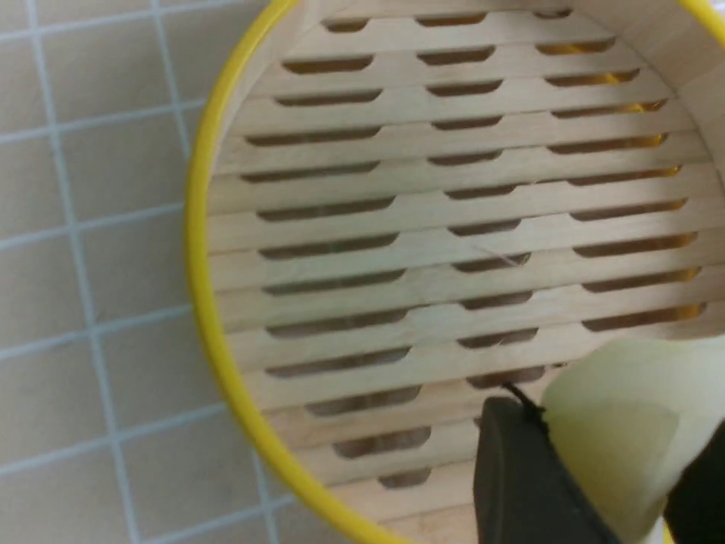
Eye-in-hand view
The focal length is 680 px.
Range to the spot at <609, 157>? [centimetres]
Approx. 29.0 cm.
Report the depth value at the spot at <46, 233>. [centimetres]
Approx. 25.8 cm.
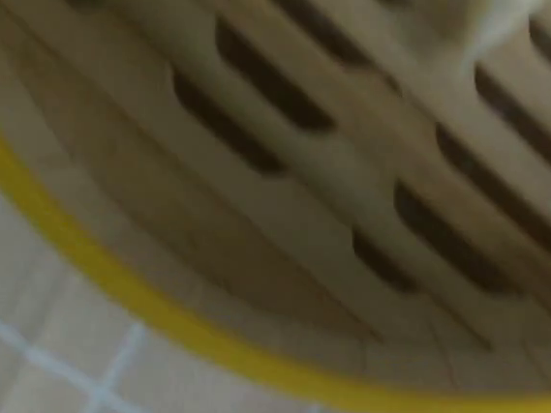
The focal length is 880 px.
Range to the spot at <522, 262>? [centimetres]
Approx. 18.9 cm.
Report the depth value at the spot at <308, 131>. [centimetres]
Approx. 19.2 cm.
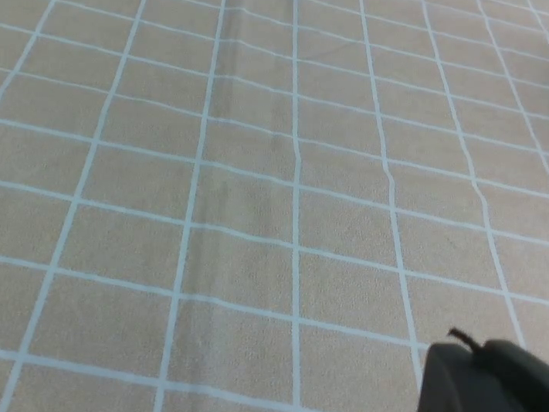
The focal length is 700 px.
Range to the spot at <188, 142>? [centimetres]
Approx. 33.6 cm.
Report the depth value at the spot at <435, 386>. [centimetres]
Approx. 11.2 cm.
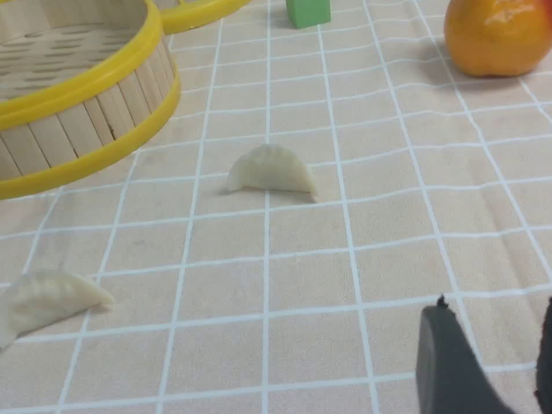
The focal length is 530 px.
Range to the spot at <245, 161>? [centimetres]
Approx. 33.5 cm.
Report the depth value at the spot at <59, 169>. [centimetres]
Approx. 37.0 cm.
